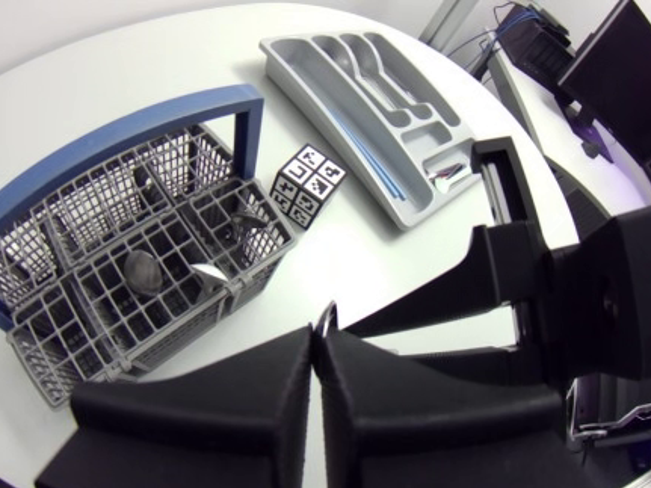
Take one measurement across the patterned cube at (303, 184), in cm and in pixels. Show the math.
Real size ≈ 5.8 cm
Endpoints: (281, 168), (325, 200)
Size in the image = √((325 − 281)² + (200 − 168)²) = 54 px
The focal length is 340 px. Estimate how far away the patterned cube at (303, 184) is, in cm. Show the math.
Depth = focal length × real size ÷ size in the image = 340 × 5.8 ÷ 54 = 36.5 cm
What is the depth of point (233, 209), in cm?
26.6
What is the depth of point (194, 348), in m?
0.31
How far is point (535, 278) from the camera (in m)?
0.11
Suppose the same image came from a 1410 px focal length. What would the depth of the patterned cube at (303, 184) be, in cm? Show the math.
Depth = focal length × real size ÷ size in the image = 1410 × 5.8 ÷ 54 = 151.4 cm
